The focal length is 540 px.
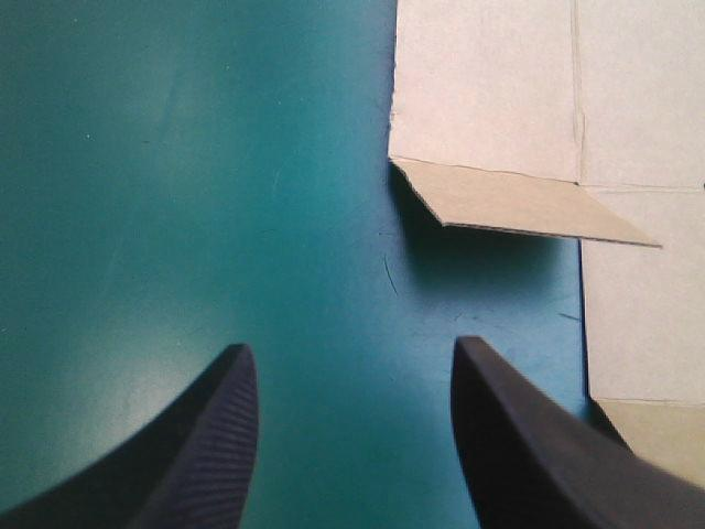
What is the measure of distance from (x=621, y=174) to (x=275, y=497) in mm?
227

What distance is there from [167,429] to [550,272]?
0.725 feet

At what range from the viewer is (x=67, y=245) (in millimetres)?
290

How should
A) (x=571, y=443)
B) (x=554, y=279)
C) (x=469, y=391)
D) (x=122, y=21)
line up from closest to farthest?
(x=571, y=443), (x=469, y=391), (x=554, y=279), (x=122, y=21)

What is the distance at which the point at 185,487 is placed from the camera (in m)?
0.075

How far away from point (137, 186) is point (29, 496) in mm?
158

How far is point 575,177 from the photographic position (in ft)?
0.906

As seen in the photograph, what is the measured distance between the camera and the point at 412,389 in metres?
0.256

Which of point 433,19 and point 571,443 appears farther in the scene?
point 433,19

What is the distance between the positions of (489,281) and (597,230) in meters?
0.059

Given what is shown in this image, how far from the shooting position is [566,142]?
0.925 ft

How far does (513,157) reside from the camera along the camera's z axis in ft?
0.927

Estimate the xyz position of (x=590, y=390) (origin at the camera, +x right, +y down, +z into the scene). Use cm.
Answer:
(10.9, 6.9, 24.8)

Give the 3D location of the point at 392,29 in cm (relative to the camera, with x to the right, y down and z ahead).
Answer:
(2.5, -11.8, 30.9)

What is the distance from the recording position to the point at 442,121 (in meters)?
0.291

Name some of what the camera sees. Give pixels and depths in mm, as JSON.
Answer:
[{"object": "teal-green cover", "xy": [198, 166], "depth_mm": 297}]

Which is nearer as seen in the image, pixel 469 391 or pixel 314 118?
pixel 469 391

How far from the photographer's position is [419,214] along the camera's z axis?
10.98 inches
